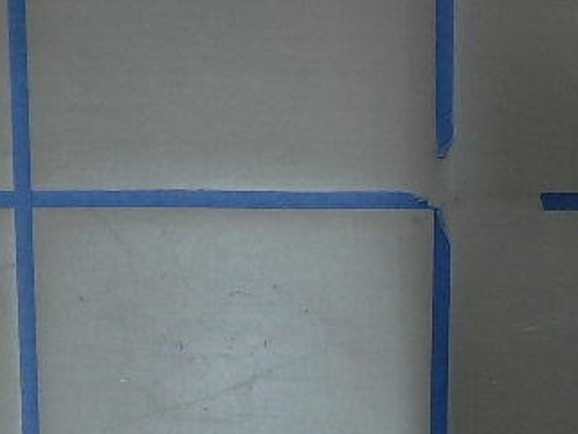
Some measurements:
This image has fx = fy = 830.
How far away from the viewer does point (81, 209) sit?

49.9 centimetres.

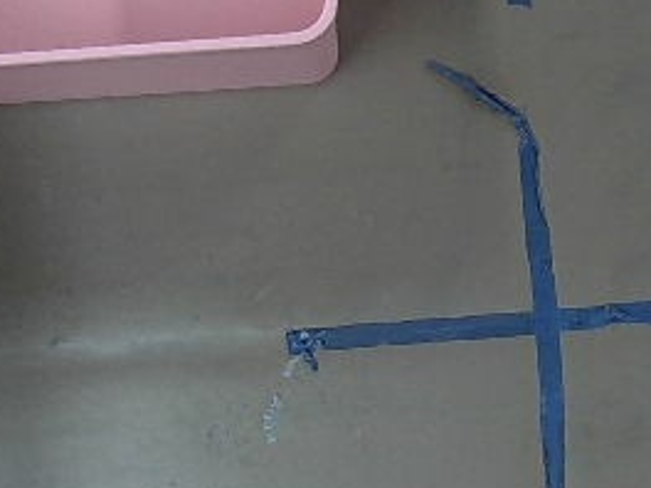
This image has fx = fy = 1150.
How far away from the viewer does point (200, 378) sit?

48.9 centimetres.

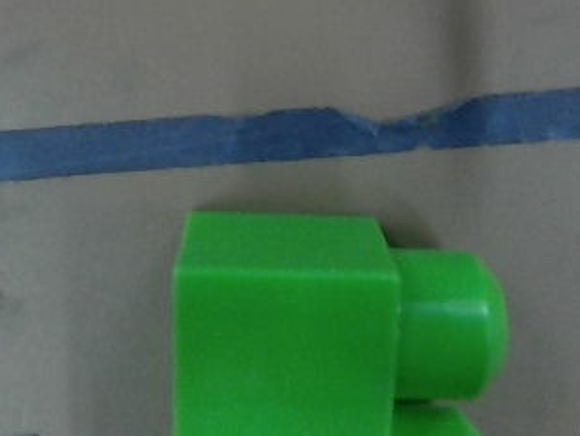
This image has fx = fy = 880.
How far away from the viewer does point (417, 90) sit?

16.9 centimetres.

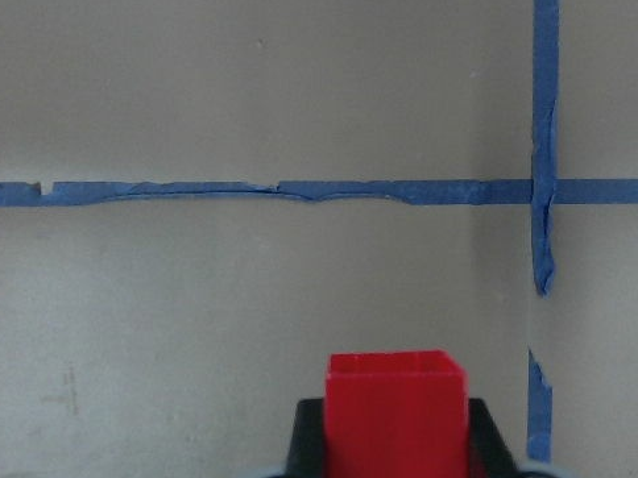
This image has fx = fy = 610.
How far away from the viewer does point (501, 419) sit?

25.4 centimetres.

